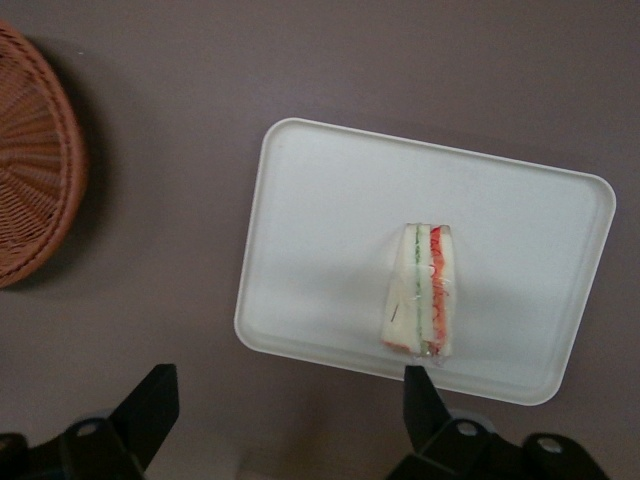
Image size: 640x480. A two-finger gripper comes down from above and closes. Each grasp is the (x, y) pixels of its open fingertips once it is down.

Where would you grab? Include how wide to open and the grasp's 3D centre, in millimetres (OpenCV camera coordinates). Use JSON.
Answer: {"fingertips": [[386, 295], [462, 301]], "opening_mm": 83, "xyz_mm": [111, 58, 425]}

